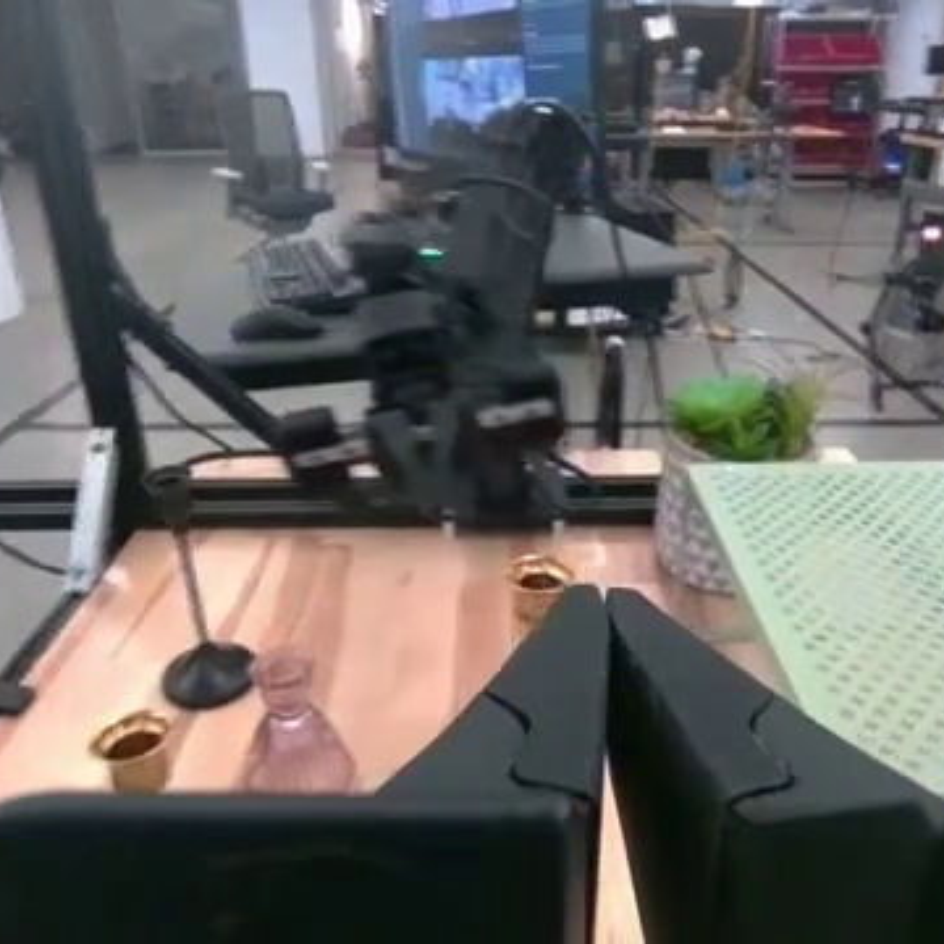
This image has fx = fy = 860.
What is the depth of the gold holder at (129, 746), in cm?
34.2
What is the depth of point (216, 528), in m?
0.82
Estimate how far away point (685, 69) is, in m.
4.72
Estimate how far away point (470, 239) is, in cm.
66.7
